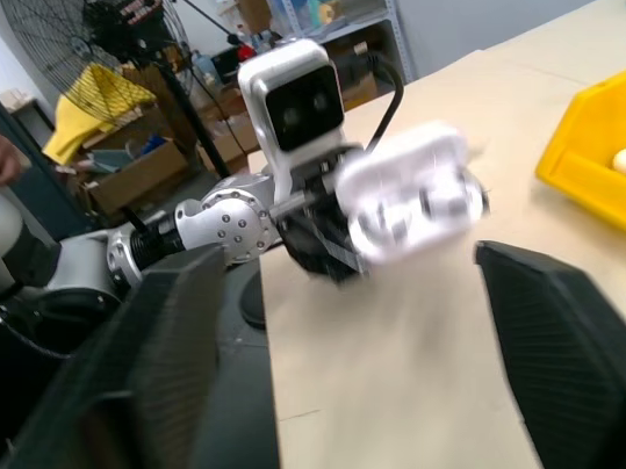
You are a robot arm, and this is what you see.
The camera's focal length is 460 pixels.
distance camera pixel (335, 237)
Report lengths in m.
0.227 m or so.

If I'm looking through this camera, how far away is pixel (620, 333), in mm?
It's roughly 63 mm from the lens.

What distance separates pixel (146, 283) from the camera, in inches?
Around 3.0 in.

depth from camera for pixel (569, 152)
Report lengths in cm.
Around 33.3 cm.

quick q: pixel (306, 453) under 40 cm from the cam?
Yes

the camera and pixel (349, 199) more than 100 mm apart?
Yes

